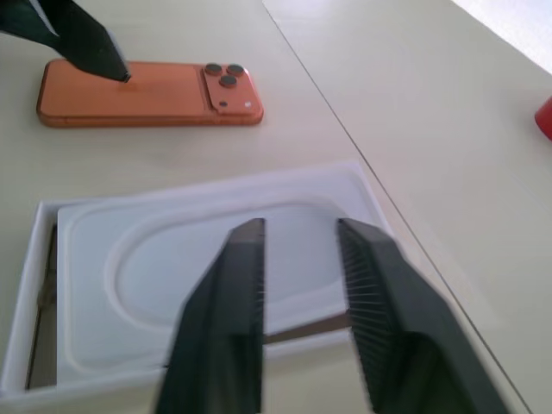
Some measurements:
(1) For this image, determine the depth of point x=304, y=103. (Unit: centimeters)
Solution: 32.9 cm.
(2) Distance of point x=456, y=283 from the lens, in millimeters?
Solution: The camera is 224 mm from point x=456, y=283.
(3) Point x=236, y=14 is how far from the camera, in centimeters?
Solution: 42.0 cm or so.
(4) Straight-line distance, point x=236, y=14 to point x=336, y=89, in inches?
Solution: 6.8 in or so.
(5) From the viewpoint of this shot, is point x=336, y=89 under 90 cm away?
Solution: Yes.
